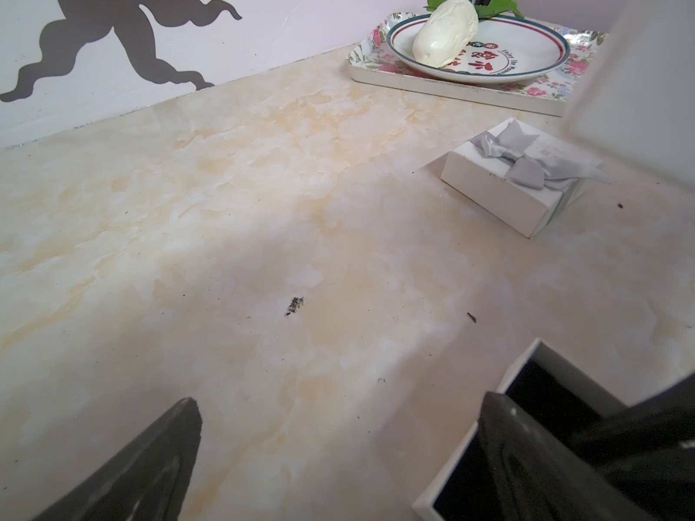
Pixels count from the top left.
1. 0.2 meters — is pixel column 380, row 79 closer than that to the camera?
no
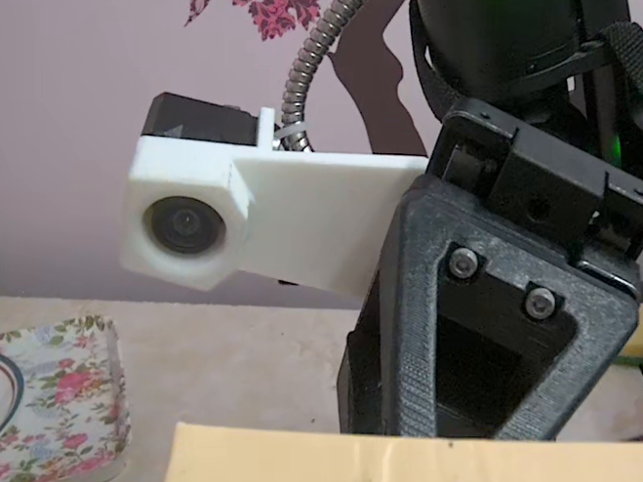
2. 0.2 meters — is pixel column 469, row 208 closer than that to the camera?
yes
